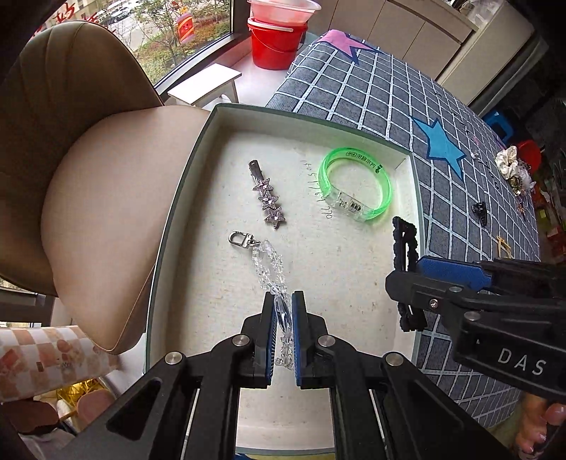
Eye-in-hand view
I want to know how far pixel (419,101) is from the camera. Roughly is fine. It's roughly 29 centimetres from the lens.
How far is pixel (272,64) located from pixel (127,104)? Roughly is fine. About 103 centimetres apart.
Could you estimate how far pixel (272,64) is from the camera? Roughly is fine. Close to 99 centimetres.
